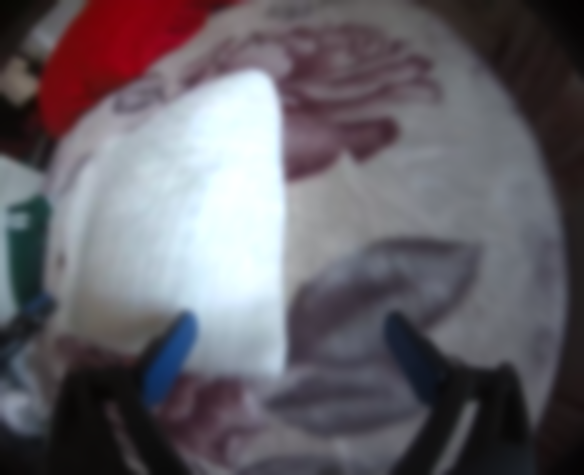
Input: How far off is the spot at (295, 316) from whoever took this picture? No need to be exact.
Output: 19 centimetres
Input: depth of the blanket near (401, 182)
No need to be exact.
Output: 19 centimetres
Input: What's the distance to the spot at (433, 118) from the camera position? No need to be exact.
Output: 19 centimetres
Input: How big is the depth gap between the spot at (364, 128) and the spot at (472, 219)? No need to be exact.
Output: 4 centimetres
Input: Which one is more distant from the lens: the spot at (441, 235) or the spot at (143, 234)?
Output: the spot at (441, 235)
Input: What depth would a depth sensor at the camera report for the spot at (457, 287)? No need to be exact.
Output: 16 centimetres
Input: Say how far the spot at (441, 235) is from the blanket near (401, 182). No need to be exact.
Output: 6 centimetres
